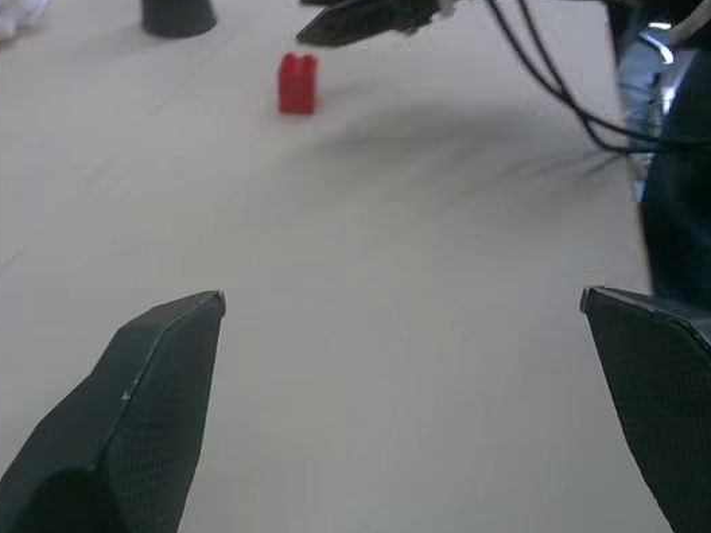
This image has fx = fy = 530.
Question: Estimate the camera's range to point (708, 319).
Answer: Close to 0.075 m.

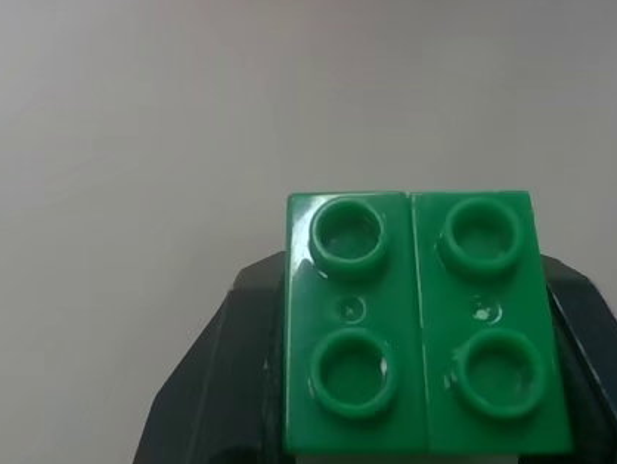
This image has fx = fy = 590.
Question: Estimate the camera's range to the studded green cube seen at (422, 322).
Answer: Close to 0.071 m.

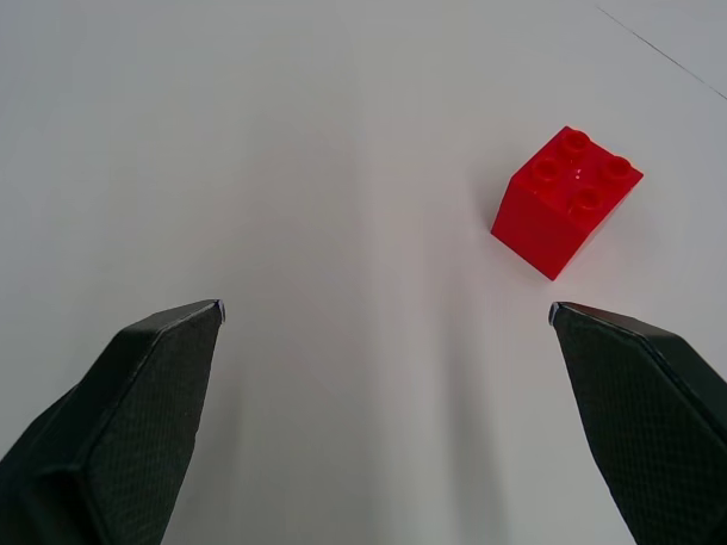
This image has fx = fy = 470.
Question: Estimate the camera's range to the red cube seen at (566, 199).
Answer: Close to 0.146 m.

